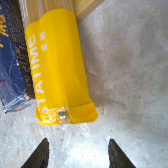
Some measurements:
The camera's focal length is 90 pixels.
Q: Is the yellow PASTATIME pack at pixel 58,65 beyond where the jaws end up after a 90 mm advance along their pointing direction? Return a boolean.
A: false
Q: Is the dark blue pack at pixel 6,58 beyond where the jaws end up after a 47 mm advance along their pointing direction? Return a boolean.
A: true
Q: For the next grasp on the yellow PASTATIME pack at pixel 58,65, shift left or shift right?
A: I'd say left.
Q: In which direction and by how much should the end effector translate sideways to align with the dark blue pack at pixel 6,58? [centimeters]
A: Just about 11.0 cm left.
